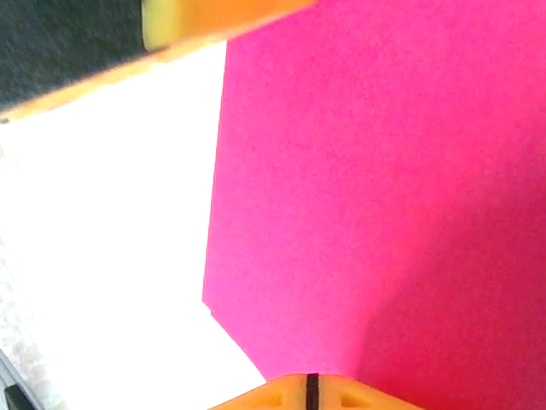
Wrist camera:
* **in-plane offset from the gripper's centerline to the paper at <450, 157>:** 22 millimeters to the right and 45 millimeters up
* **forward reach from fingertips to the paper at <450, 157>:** 9 millimeters
